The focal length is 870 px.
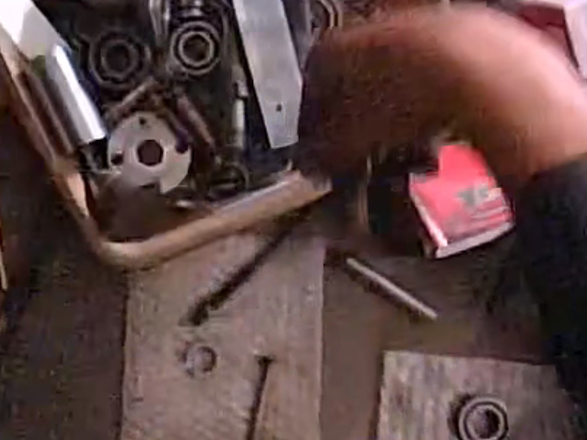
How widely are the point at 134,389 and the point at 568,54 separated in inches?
14.13

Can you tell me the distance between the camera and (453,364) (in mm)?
623

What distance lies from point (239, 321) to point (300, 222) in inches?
3.08

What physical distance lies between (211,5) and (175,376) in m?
0.246

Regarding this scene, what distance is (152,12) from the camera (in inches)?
20.88

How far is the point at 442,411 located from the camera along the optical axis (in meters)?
0.621

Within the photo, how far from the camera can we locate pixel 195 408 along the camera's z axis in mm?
581

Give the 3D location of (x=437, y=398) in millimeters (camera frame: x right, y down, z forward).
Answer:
(96, 122, 621)

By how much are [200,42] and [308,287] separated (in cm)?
17.9

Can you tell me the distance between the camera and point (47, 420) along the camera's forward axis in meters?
0.558

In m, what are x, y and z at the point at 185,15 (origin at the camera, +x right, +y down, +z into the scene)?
(-0.071, -0.135, 0.567)

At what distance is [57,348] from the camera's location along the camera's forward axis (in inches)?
22.15

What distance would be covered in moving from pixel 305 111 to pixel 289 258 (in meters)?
0.100

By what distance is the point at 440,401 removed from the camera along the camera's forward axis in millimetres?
621

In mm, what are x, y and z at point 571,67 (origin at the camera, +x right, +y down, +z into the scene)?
(178, -99, 595)

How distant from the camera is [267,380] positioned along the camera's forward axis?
0.593 metres

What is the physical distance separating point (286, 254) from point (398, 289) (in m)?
0.079

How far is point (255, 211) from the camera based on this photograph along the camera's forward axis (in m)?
0.560
